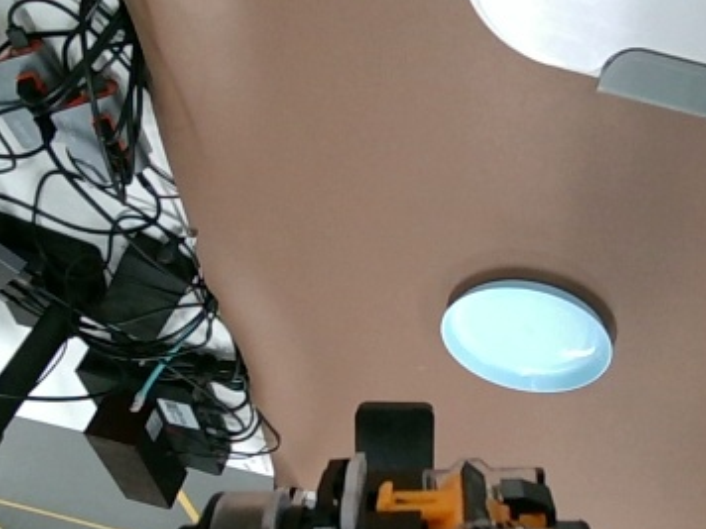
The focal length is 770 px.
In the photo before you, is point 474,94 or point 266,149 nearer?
point 474,94

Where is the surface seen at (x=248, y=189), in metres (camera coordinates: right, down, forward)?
(-0.102, -0.075, 0.779)

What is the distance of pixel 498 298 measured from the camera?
779mm

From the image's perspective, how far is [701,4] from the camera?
0.347 m

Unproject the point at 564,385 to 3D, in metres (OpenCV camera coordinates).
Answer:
(0.235, 0.135, 0.836)

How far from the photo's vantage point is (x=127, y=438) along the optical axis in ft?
3.627

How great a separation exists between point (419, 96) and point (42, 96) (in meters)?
0.356

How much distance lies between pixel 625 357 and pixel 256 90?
0.466 metres

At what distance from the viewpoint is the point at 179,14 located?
0.645 meters

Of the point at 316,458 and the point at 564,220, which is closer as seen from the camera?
the point at 564,220

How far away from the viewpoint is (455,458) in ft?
3.548

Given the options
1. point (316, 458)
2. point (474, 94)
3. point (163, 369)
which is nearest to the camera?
point (474, 94)

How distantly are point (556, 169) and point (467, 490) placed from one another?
1.753ft

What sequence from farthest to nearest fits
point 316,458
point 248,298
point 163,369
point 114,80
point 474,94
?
1. point 316,458
2. point 163,369
3. point 248,298
4. point 114,80
5. point 474,94

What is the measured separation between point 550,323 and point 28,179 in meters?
0.601

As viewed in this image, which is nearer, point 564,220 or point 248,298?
point 564,220

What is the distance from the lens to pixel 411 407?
9.66 inches

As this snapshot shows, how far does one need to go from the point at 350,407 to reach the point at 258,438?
0.205 metres

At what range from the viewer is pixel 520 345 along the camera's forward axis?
32.57 inches

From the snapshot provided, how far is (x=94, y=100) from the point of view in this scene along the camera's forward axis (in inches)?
28.22

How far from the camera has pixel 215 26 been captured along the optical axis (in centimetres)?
64.2

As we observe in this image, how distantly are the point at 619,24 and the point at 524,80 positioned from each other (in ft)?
0.724

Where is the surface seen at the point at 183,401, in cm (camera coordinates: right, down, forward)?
(-23.8, 19.4, 111.4)
